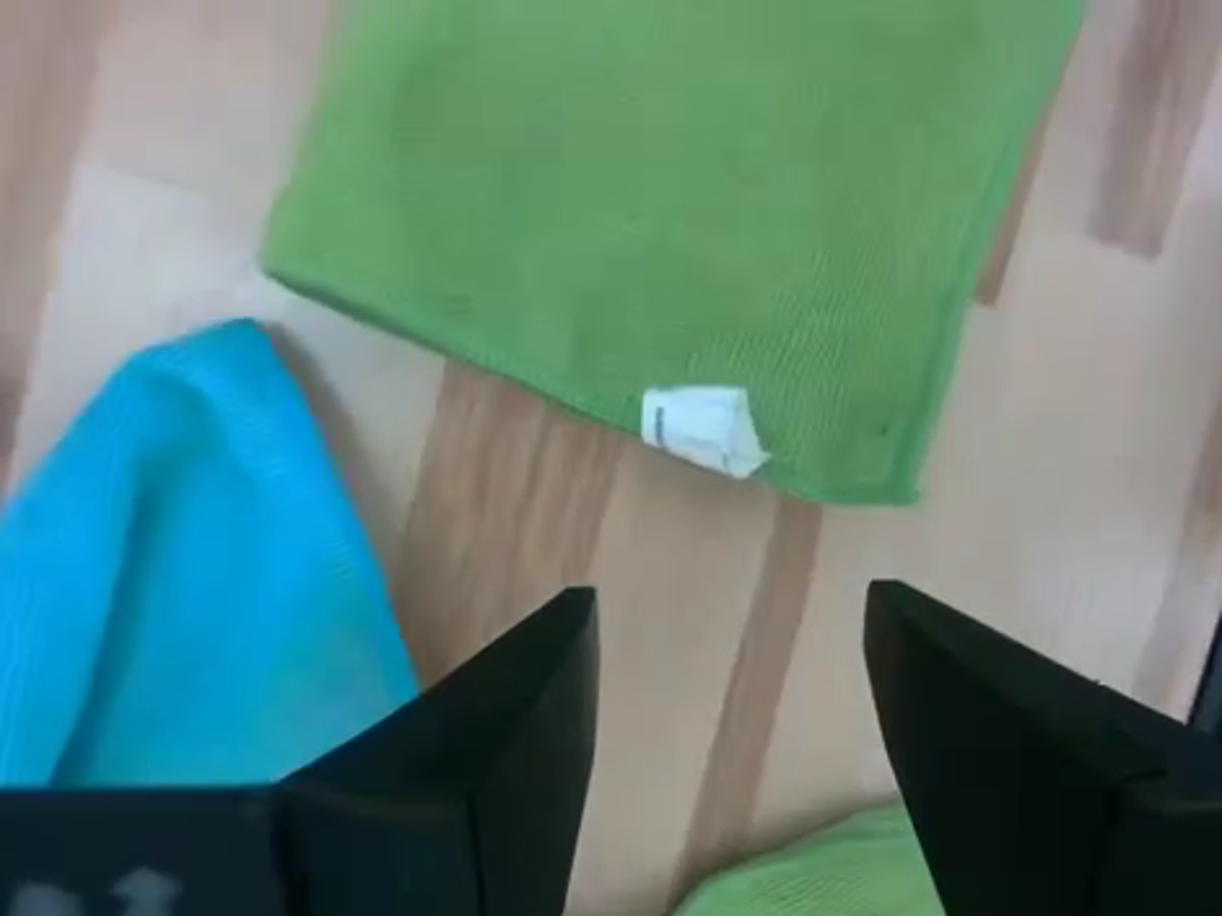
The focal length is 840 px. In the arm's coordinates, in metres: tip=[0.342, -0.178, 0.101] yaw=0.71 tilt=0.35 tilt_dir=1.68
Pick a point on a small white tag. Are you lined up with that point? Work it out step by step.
Small white tag: at (699, 426)
Going straight down, the gripper lands at: (612, 526)
Error right in the image: about 0.015 m
Error up in the image: about 0.025 m
Image right, in the arm's axes = (cos(yaw), sin(yaw)) = (cos(0.71), sin(0.71)) = (0.758, 0.652)
Image up, in the arm's axes = (-sin(yaw), cos(yaw)) = (-0.652, 0.758)
Move = error right * image right + error up * image up = 0.015 * (0.758, 0.652) + 0.025 * (-0.652, 0.758) = (-0.005, 0.029) m
Goal = tip + move = (0.342, -0.178) + (-0.005, 0.029) = (0.337, -0.149) m
Distance to move = sqrt((-0.005)^2 + 0.029^2) = 0.029 m
Lined up (within 0.02 m)? 0.029 >= 0.02, so no
